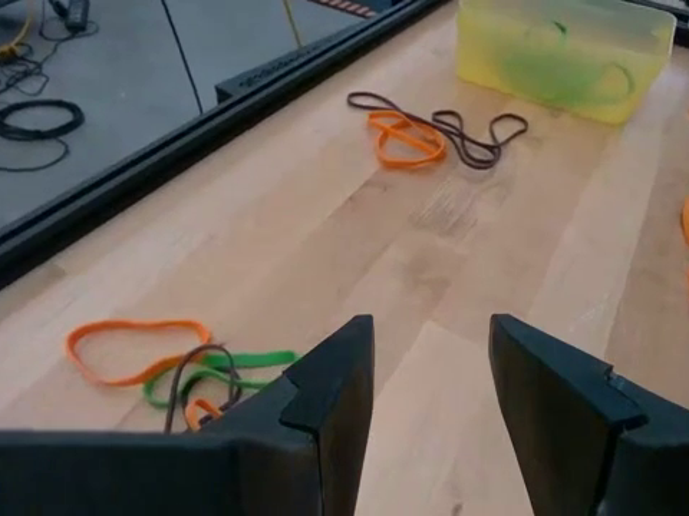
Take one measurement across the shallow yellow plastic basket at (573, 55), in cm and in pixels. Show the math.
Real size ~ 17.7 cm
Edges: (458, 24), (659, 72)
Apparent size = sqrt((659 - 458)**2 + (72 - 24)**2) = 207 px
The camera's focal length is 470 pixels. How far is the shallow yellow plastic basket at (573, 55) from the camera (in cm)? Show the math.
Distance = focal length * real size / apparent size = 470 * 17.7 / 207 = 40.2 cm
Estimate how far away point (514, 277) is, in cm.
29.1
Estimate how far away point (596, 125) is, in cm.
42.1
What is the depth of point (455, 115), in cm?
41.3
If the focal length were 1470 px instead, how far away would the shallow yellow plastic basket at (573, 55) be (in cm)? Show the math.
Distance = focal length * real size / apparent size = 1470 * 17.7 / 207 = 125.7 cm
